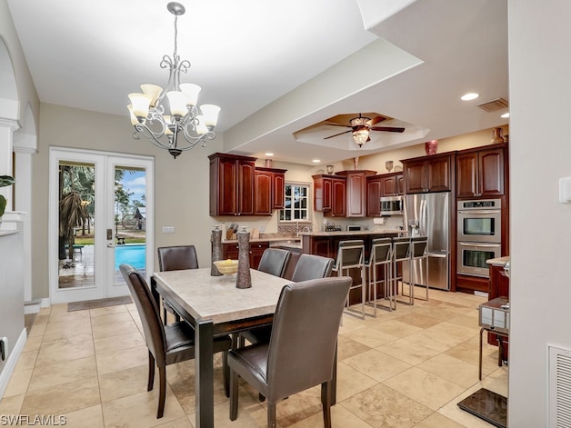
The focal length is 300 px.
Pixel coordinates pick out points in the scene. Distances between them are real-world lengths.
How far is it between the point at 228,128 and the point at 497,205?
465 cm

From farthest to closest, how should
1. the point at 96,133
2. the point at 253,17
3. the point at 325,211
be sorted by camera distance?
the point at 325,211
the point at 96,133
the point at 253,17

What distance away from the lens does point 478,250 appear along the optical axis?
4922 millimetres

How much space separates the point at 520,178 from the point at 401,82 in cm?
168

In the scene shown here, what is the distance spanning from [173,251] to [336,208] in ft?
14.9

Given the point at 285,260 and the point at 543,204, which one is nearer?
the point at 543,204

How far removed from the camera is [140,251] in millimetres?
5084

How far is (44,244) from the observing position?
14.2ft

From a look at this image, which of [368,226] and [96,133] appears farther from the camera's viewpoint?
[368,226]

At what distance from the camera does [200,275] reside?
273cm

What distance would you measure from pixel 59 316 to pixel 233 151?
356 cm

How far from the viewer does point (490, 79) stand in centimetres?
270

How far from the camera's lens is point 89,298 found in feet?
15.4

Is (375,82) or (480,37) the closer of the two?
(480,37)

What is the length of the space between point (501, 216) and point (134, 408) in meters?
5.26

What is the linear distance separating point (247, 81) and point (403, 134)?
8.99 ft

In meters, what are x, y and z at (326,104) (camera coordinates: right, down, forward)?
(0.45, -1.20, 3.30)

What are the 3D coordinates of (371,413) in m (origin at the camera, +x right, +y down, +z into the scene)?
(0.56, 1.30, 1.97)

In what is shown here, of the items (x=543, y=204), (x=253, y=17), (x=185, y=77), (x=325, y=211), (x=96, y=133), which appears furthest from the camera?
(x=325, y=211)

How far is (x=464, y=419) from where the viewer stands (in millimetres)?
1905

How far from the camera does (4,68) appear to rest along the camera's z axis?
2563 millimetres

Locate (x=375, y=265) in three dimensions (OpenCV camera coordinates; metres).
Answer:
(1.34, 0.77, 4.45)

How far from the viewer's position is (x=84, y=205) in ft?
15.3
